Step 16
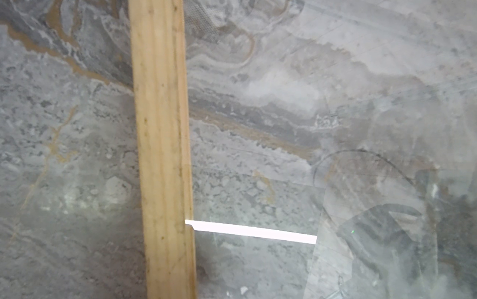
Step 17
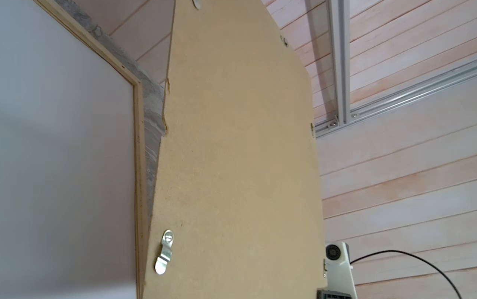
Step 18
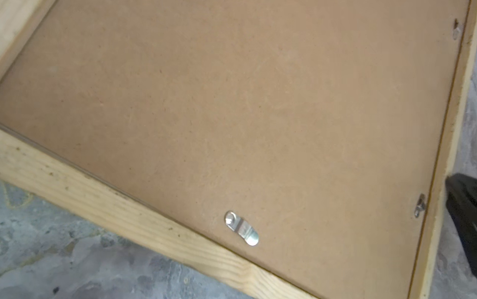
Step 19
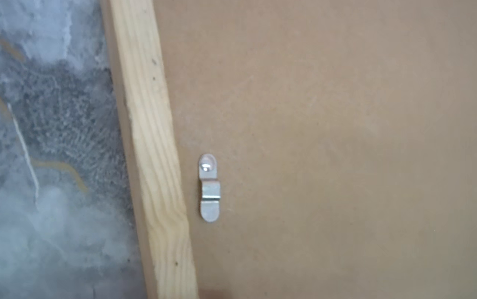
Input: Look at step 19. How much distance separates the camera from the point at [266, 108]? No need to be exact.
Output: About 12cm
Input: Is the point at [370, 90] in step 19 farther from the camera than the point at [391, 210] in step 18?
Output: No
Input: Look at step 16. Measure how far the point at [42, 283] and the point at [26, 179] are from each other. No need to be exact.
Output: About 4cm
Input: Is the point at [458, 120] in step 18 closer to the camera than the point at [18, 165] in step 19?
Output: No
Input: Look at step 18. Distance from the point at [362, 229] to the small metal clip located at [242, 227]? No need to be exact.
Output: About 11cm
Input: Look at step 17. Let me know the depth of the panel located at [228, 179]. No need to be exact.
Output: About 19cm
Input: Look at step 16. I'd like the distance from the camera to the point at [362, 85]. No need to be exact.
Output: About 13cm
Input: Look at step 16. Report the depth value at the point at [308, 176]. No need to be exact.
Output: About 12cm
